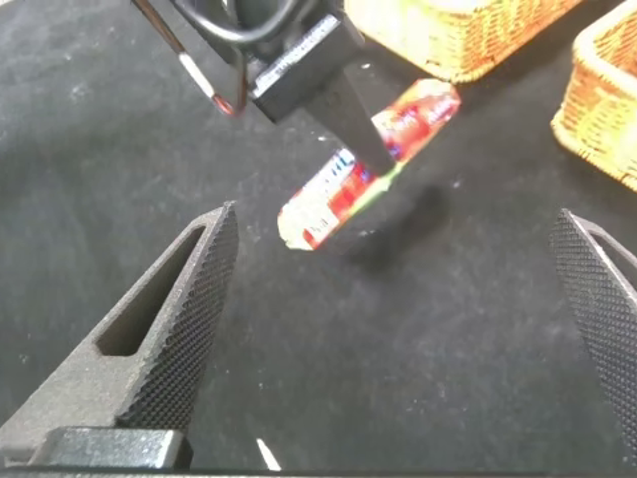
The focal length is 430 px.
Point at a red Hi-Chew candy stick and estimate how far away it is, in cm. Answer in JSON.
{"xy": [343, 187], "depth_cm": 23.4}
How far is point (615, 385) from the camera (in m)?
0.092
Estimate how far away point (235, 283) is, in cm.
29.1
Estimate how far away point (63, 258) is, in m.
0.326
